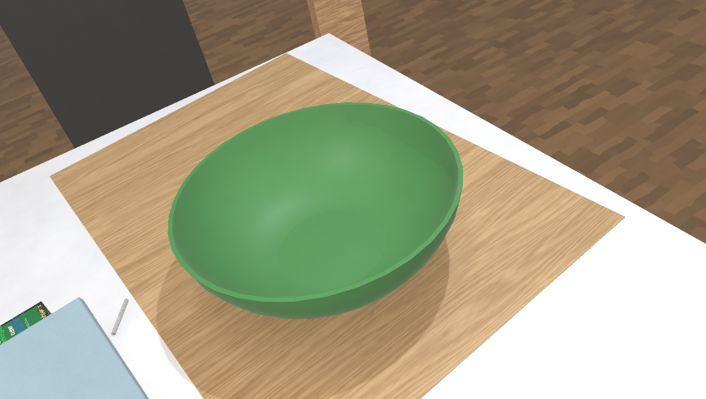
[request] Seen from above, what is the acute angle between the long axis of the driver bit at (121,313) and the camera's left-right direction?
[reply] 89 degrees
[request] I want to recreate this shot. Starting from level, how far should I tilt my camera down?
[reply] 40 degrees
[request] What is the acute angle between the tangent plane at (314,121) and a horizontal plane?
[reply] 76 degrees
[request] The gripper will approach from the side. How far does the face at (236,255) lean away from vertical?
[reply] 50 degrees
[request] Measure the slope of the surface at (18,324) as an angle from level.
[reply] 0 degrees
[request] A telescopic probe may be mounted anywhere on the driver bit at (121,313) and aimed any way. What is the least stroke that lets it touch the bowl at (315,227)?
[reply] 2.9 inches
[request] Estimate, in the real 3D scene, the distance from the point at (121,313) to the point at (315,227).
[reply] 6.0 inches
